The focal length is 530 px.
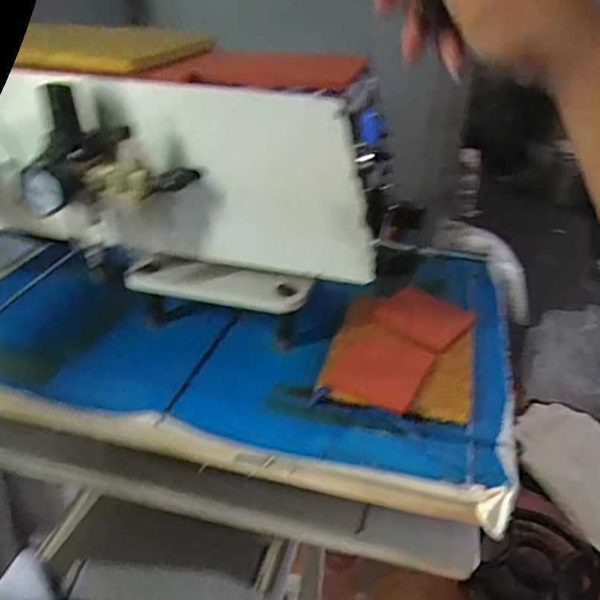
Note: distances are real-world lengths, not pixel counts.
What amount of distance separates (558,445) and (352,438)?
0.940 m

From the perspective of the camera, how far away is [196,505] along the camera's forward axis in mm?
570

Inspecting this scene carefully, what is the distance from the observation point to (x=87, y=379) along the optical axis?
0.575 meters

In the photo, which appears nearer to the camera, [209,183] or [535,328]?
[209,183]

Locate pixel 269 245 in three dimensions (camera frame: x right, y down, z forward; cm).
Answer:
(-2.8, -5.0, 48.6)

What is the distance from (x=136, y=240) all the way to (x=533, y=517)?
4.987ft

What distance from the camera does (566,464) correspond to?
1.148 metres

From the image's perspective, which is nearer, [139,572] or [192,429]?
[192,429]

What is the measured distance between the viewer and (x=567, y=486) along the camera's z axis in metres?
1.104

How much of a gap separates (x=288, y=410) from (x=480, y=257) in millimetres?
405

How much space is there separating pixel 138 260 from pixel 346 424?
0.261 meters

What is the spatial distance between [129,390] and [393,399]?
0.294 m

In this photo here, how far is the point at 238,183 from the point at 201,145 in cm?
4.5

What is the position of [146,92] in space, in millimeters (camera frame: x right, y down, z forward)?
(-130, -175, 447)

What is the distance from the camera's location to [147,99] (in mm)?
449

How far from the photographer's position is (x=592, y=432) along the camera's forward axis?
4.037 feet

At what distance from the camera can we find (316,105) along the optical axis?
15.97 inches

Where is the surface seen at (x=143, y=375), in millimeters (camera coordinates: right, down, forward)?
(-174, 84, 587)

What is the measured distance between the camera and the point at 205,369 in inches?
20.24

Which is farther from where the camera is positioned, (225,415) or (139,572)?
(139,572)

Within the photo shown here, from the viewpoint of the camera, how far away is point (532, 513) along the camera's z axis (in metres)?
1.567

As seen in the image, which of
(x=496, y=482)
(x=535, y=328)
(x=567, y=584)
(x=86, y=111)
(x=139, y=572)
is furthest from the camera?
(x=535, y=328)

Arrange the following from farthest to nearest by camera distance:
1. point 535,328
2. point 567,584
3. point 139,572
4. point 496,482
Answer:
point 535,328 > point 567,584 > point 139,572 > point 496,482
